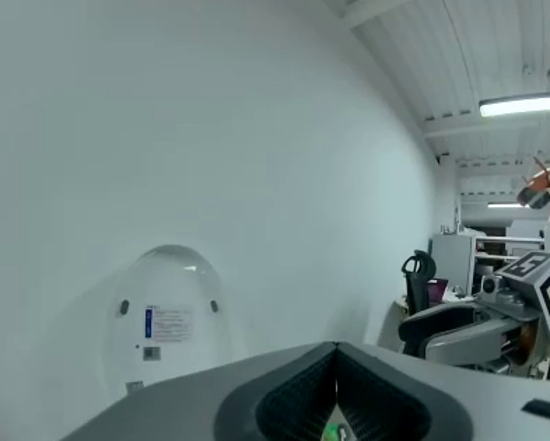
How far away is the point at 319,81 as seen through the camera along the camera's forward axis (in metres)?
1.089

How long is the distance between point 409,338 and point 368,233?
1229mm

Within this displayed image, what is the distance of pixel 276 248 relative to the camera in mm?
915

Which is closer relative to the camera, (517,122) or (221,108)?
(221,108)

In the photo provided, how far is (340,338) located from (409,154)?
73.25 inches

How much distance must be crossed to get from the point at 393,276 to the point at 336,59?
1.728m

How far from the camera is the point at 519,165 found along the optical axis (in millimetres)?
1889

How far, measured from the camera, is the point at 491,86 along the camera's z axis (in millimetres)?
1176

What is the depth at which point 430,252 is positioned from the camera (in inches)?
84.83

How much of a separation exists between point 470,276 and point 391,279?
1.186 m

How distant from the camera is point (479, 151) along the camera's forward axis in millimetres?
2147

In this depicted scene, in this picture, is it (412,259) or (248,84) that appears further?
(412,259)

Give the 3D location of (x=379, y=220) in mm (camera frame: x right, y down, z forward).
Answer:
(765, -9, 1428)

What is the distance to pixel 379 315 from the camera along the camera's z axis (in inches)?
56.05

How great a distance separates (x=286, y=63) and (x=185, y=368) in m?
1.337

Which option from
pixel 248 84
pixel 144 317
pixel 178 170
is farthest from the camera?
pixel 248 84

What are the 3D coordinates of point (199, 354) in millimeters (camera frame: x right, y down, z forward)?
(-273, 434, 640)

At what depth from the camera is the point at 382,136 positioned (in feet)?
4.898

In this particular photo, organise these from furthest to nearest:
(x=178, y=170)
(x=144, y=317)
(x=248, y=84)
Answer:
(x=248, y=84), (x=178, y=170), (x=144, y=317)

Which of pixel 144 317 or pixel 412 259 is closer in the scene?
pixel 144 317

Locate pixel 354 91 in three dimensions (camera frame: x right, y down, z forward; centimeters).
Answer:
(50.1, -91.0, 128.5)

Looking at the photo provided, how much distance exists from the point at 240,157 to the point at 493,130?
3048 millimetres

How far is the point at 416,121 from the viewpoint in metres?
2.041
